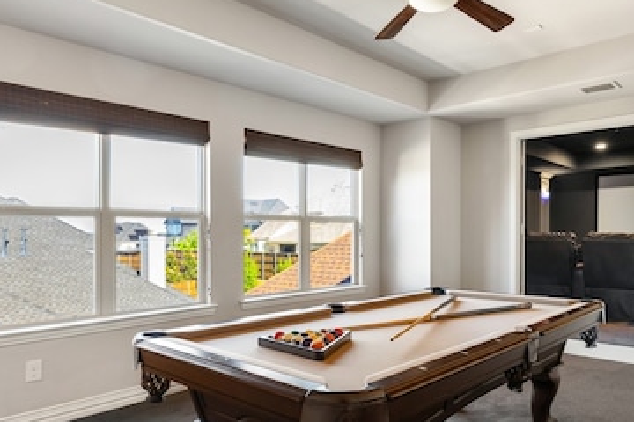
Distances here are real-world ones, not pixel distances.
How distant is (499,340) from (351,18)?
2622mm

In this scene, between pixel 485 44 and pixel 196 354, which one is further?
pixel 485 44

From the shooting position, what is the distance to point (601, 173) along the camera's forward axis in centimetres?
465

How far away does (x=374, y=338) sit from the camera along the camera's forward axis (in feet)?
6.69

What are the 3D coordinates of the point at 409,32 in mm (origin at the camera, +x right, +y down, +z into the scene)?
(732, -1358, 3734)

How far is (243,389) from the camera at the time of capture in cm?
143

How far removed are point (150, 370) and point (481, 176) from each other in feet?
13.6

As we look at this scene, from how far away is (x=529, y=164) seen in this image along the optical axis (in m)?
4.98

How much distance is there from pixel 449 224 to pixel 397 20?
9.26 ft

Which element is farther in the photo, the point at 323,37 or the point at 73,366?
the point at 323,37

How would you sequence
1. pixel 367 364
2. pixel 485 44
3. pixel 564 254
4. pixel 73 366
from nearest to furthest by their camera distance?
pixel 367 364, pixel 73 366, pixel 485 44, pixel 564 254

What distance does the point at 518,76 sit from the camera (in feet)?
13.6

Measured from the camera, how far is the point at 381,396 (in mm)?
1203

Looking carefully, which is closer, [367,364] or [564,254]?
[367,364]

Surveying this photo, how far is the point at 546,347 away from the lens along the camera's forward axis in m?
2.15

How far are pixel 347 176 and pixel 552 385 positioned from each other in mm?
3117

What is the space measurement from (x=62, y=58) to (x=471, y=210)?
151 inches

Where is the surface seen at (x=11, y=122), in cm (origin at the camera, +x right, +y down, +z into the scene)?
(-175, -51, 318)

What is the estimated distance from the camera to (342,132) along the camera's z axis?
16.3 feet

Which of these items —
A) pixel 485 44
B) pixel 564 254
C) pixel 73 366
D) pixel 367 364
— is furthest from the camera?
pixel 564 254

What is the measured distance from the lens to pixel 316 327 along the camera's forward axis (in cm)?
228

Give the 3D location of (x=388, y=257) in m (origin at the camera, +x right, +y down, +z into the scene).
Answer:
(0.80, 0.51, 5.19)

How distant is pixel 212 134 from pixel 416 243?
2243 mm
